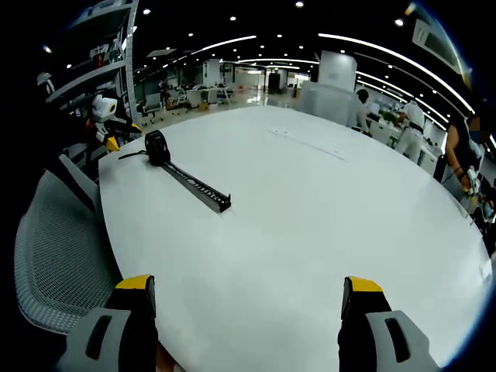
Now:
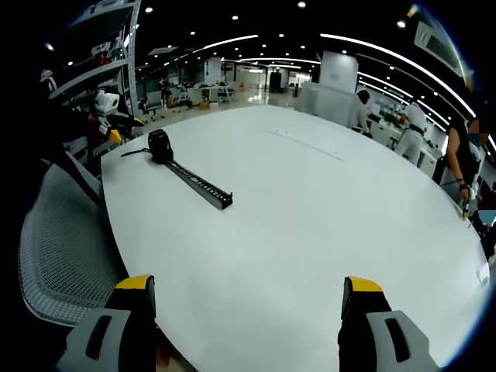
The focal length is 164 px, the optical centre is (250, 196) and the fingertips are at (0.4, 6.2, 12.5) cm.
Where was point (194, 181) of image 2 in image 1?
[191, 183]
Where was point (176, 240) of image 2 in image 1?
[173, 244]
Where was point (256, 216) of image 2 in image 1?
[255, 218]
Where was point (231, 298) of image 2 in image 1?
[231, 299]
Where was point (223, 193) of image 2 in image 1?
[221, 195]
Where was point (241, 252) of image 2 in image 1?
[240, 255]
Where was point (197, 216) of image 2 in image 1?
[195, 218]
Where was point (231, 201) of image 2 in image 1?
[229, 204]
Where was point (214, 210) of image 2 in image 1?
[212, 213]
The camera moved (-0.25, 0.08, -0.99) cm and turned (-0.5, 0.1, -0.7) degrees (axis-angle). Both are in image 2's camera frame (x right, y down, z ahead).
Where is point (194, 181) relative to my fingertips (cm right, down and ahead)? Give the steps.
Same point in image 1: (191, 183)
Lens distortion: small
With the camera's turn undone = (191, 183) rotated by (0.5, -0.1, 0.7) degrees = (191, 181)
Parallax in x = 191 - 194 = -3 px, too small to triangulate
Depth by eye ~ 31.8 cm
Right of the camera ~ -11.4 cm
Down from the camera ~ -3.1 cm
Offset = (right, down, depth) - fingertips = (-11.4, -3.1, 31.8) - (0.4, 6.2, 12.5) = (-11.8, -9.3, 19.3) cm
Would the fingertips close on that exact spot? no
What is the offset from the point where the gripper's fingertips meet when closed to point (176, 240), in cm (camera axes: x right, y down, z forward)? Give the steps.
Same point in image 1: (173, 244)
Lens distortion: too large to triangulate
Depth by eye ~ 22.3 cm
Right of the camera ~ -11.1 cm
Down from the camera ~ 6.6 cm
Offset = (right, down, depth) - fingertips = (-11.1, 6.6, 22.3) - (0.4, 6.2, 12.5) = (-11.5, 0.4, 9.8) cm
Would the fingertips close on that exact spot? no
